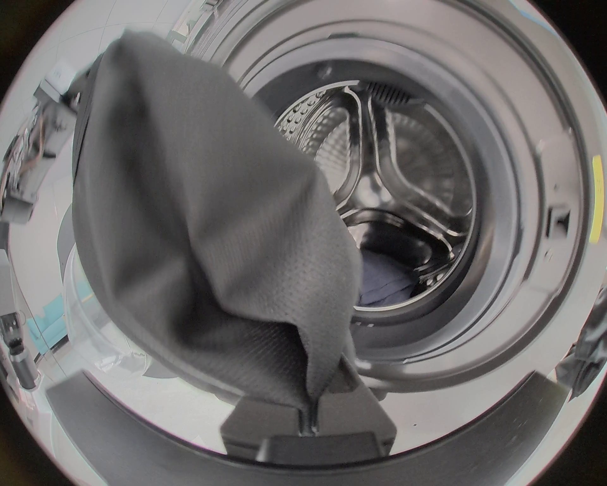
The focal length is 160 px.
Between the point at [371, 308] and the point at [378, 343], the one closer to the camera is the point at [378, 343].
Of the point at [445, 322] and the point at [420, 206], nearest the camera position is the point at [445, 322].
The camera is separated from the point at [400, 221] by 34.4 cm.
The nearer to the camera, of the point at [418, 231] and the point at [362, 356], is the point at [362, 356].
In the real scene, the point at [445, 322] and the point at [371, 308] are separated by 13.3 cm, point to point.
